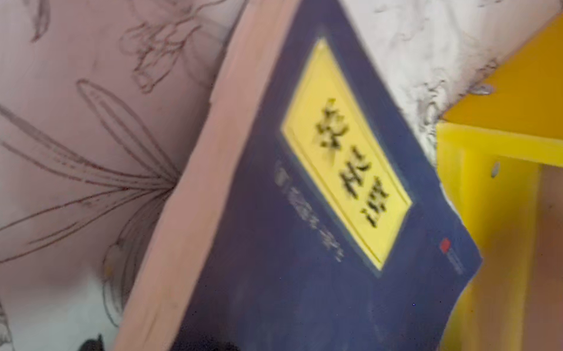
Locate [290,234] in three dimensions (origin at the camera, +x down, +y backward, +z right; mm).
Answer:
(15, -118, 1)

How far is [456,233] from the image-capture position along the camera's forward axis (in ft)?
0.73

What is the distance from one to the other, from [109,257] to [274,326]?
5.0cm

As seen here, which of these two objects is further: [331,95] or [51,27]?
[331,95]

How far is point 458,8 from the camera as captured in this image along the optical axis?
0.22 metres

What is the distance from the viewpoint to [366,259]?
0.16m

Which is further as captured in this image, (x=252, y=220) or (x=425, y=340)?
(x=425, y=340)

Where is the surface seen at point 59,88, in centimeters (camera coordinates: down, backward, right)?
(-1.9, -8.4, -5.2)

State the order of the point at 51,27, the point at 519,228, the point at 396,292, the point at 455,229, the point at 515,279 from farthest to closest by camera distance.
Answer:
the point at 515,279
the point at 519,228
the point at 455,229
the point at 396,292
the point at 51,27

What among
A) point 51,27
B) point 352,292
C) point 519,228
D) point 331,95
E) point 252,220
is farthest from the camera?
point 519,228

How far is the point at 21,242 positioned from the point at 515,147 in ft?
0.68

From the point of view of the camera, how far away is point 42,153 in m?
0.08

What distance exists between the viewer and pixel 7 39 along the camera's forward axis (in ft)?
0.24

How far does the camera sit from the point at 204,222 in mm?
92

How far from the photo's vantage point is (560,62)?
0.26 meters

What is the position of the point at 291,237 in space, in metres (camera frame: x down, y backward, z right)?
(0.016, -0.119, 0.001)

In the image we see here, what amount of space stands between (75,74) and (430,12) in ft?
0.55

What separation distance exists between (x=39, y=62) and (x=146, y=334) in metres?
0.06

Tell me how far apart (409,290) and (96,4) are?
0.17m

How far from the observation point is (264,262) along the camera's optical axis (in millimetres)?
110

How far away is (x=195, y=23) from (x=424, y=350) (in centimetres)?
18.8

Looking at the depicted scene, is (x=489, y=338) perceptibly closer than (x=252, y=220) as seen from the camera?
No

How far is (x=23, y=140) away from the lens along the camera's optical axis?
0.263 feet
